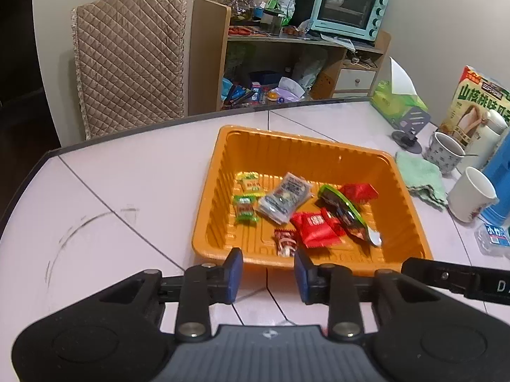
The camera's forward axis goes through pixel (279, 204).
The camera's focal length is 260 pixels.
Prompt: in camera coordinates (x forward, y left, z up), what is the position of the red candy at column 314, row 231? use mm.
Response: (316, -54, -51)

